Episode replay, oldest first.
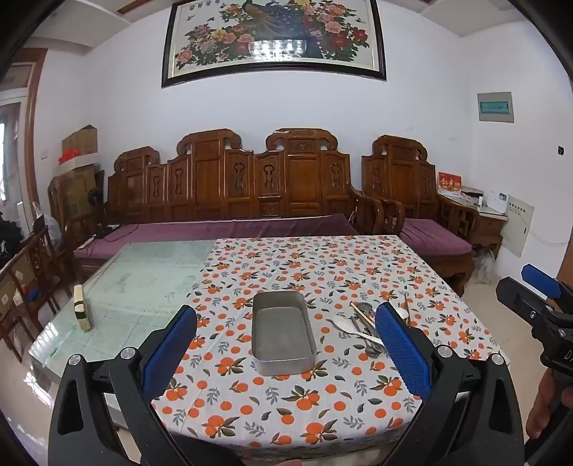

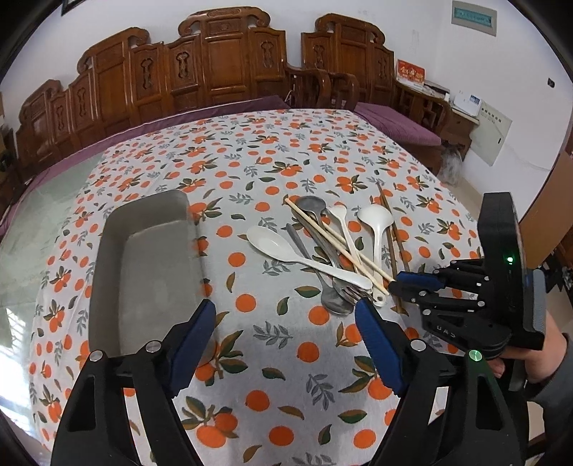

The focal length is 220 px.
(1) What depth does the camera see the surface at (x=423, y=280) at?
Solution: Close to 202 millimetres.
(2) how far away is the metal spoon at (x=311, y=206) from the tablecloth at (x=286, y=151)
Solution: About 186 millimetres apart.
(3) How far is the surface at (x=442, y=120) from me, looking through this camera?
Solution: The depth is 887 millimetres.
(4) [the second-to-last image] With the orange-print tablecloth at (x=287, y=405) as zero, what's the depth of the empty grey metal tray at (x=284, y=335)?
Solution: Around 158 millimetres, I think.
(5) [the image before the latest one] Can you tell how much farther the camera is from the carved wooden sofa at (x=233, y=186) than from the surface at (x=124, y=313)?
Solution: By about 1043 millimetres.
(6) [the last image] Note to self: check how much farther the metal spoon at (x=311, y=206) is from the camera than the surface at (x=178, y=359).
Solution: Roughly 241 millimetres.
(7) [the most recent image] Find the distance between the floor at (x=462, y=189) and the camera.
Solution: Its depth is about 1330 millimetres.
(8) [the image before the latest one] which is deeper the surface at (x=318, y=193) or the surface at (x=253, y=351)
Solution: The farther one is the surface at (x=318, y=193).
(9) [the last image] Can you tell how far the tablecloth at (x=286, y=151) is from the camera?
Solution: The camera is 430 millimetres from the tablecloth at (x=286, y=151).
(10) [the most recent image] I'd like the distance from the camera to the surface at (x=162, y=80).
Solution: 837 millimetres from the camera.
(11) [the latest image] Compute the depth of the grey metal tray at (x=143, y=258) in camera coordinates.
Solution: Estimated at 246 millimetres.
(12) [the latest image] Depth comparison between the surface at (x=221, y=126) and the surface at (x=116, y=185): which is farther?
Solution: The surface at (x=221, y=126) is farther.
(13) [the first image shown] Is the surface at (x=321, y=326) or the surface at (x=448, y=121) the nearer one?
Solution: The surface at (x=321, y=326) is closer to the camera.
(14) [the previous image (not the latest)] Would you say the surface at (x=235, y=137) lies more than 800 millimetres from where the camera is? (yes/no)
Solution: Yes
